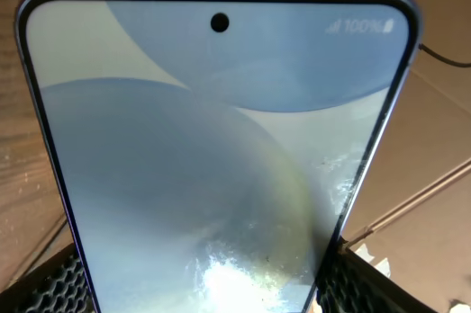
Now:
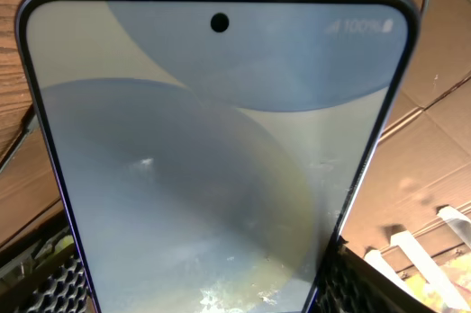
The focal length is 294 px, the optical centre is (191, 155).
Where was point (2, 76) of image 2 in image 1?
hidden
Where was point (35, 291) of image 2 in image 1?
on the gripper
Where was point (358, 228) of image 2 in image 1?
[438, 276]
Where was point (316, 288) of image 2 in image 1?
on the gripper
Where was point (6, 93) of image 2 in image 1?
hidden
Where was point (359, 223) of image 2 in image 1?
[438, 270]
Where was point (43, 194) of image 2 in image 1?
hidden
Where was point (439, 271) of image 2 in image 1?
out of view
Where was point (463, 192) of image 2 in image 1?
out of view
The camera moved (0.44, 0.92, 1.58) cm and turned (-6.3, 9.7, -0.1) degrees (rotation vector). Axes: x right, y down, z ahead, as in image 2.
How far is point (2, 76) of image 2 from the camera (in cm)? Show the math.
Same point in image 1: hidden, so can't triangulate
Depth ≈ 15.6 cm
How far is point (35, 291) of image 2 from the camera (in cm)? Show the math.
Same point in image 1: it moves with the camera, so can't triangulate
Depth ≈ 7.0 cm
